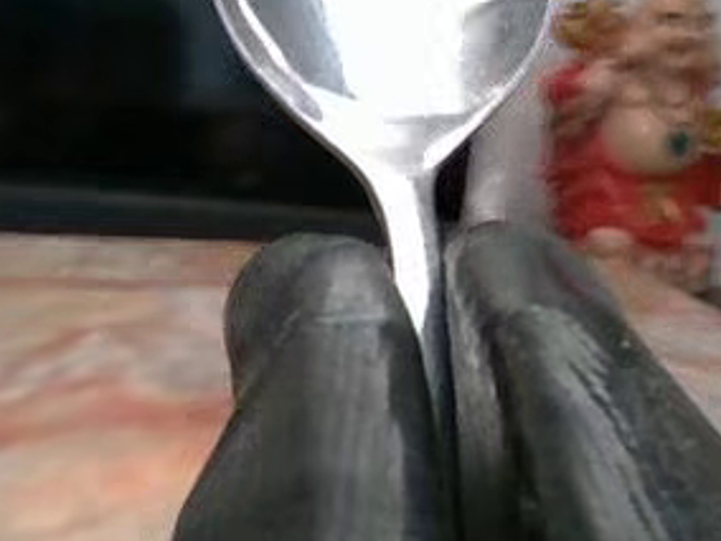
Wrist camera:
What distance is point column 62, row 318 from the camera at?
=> 66.5 cm
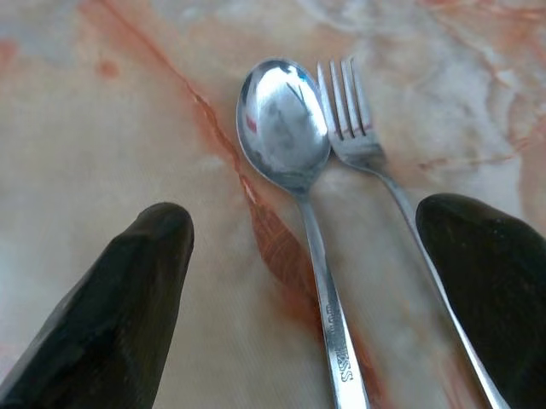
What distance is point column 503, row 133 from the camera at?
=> 15.2 cm
